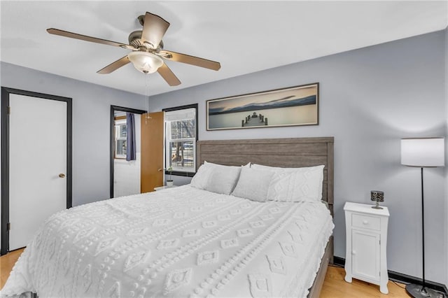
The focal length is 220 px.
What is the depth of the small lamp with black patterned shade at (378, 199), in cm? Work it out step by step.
Endpoints: (377, 190), (377, 209)
Real span ≈ 19.0 cm
Span in the image = 209 - 190 = 19 px
Depth = focal length × real span / span in the image = 220 × 19.0 / 19 = 220.0 cm
